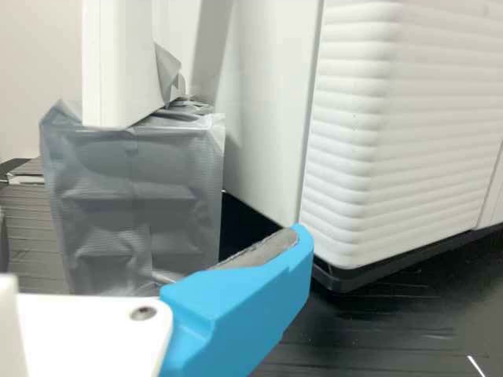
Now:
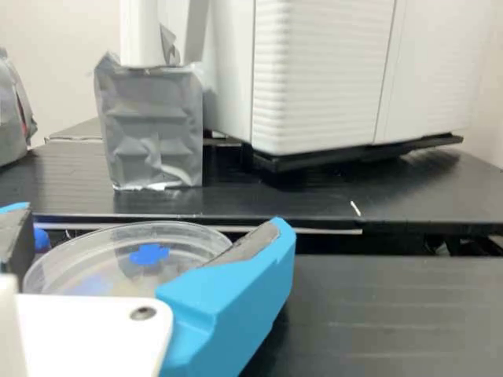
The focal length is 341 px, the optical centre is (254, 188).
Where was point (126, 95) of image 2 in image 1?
[94, 167]
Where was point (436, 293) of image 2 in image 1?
out of view
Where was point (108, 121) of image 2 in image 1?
[66, 207]
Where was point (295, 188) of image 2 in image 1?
[364, 306]
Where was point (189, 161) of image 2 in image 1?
[198, 263]
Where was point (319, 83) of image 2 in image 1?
[422, 155]
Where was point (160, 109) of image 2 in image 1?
[152, 188]
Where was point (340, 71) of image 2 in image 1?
[454, 132]
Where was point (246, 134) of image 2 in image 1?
[287, 221]
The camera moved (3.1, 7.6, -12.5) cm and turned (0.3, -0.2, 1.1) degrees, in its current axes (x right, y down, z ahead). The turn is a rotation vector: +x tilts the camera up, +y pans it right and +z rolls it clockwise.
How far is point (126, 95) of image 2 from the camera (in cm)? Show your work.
Same point in image 1: (94, 167)
Lens distortion: small
Without the rotation = (94, 167) rotated by (-0.3, 0.2, -1.1) degrees = (95, 172)
Parallax in y = 172 − 95 = 77 px
Pixels from centre = 172 − 188 = -16 px
Depth = (focal length × move down − pixels from centre × move ahead) ÷ parallax = (341 × 7.6 − (-16) × (-12.5)) ÷ 77 = (2591.6 − 200) ÷ 77 = 2391.6 ÷ 77 = 31.1 cm
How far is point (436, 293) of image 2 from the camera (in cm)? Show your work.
Same point in image 1: out of view, so can't triangulate
Depth ≈ 17.8 cm
